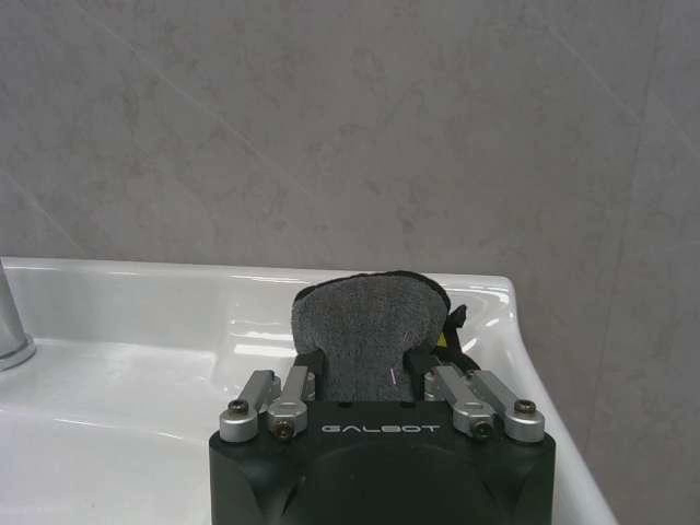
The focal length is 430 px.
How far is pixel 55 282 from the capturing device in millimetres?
349

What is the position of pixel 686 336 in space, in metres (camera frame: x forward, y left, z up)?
(0.301, -0.243, -0.050)

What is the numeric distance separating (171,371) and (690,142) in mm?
383

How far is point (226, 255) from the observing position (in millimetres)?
338

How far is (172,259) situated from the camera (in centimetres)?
34.8

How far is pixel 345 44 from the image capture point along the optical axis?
0.282 meters

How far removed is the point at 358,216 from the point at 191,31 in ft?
0.568

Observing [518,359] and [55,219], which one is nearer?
[518,359]

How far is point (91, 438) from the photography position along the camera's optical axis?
0.270m

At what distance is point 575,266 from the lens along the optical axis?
298 millimetres

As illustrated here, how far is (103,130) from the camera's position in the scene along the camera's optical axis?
0.325 metres

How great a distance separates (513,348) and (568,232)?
0.096m

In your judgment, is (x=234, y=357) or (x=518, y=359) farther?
(x=234, y=357)

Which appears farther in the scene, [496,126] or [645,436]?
[645,436]

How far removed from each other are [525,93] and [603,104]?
4.8 centimetres

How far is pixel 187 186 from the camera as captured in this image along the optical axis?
0.327m

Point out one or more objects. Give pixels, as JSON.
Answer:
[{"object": "black towel", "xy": [366, 322]}]

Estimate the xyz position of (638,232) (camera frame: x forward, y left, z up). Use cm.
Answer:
(28.6, -19.8, 2.3)
